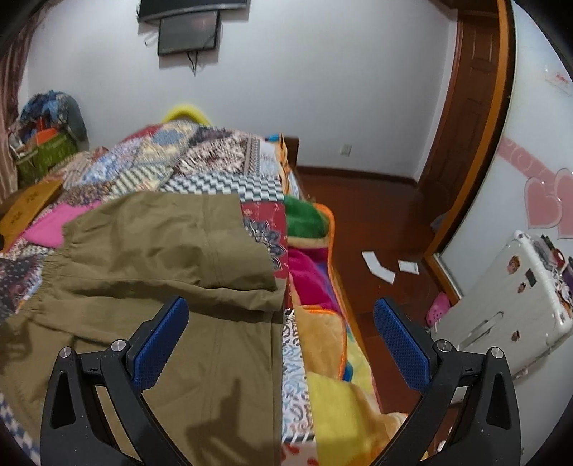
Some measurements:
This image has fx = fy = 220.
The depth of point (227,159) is fifty-three centimetres.
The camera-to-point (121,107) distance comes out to one hundred nine centimetres.
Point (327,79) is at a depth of one hundred twenty-four centimetres.
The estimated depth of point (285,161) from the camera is seventy-nine centimetres.
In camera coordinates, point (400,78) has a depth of one hundred twenty-two centimetres.
